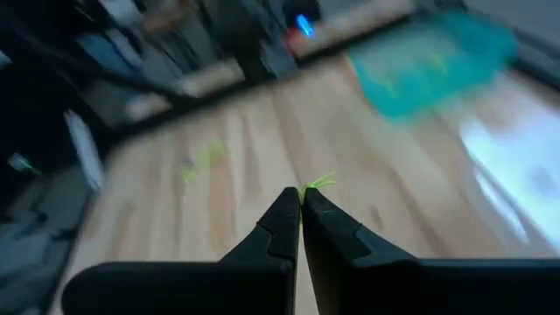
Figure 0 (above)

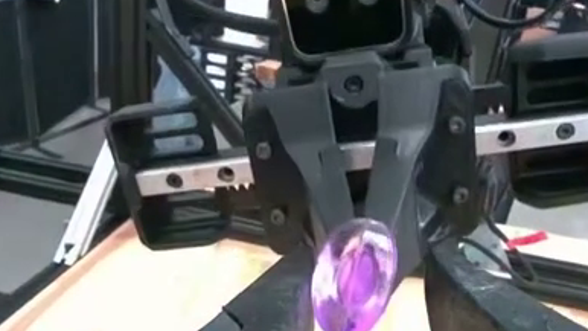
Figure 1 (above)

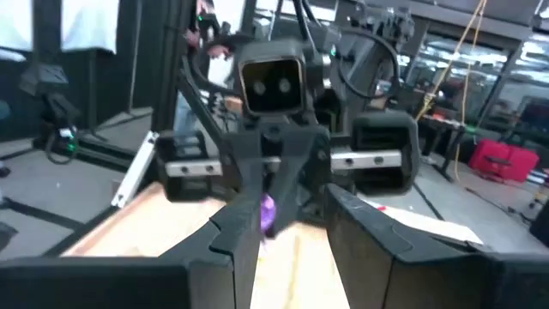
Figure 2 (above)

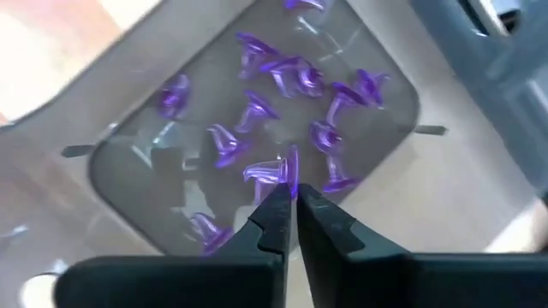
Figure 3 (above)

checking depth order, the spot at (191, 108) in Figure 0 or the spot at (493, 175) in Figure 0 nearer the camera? the spot at (493, 175) in Figure 0
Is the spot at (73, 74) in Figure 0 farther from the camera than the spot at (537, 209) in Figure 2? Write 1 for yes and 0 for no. 0
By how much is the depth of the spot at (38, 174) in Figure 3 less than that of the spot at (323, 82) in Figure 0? 15.9 in
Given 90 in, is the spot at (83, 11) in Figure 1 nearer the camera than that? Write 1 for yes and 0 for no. 0
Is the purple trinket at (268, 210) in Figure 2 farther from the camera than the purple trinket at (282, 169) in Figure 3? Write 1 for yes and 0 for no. 0
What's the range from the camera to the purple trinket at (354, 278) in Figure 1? about 3.8 in
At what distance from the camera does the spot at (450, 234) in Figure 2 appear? about 26.2 in
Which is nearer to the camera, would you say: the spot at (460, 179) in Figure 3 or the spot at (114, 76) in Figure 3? the spot at (114, 76) in Figure 3
